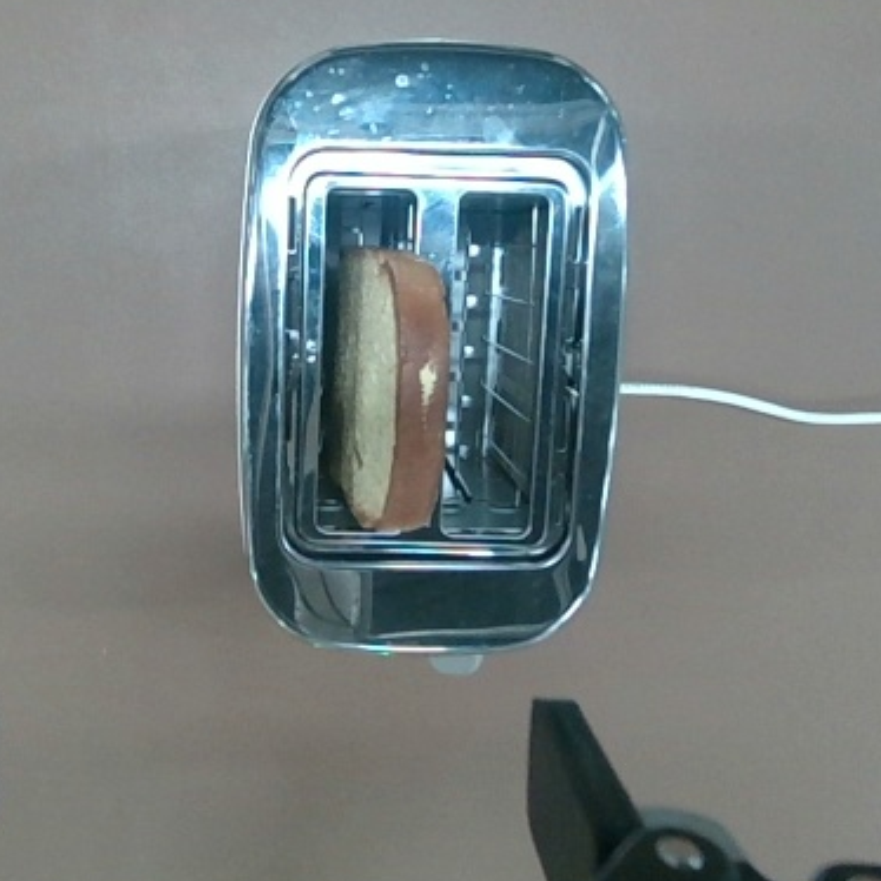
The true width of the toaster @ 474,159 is fifteen centimetres.
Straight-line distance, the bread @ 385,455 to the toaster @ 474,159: twelve centimetres.
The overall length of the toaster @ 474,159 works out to twenty-five centimetres.
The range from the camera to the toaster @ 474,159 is thirty-five centimetres.
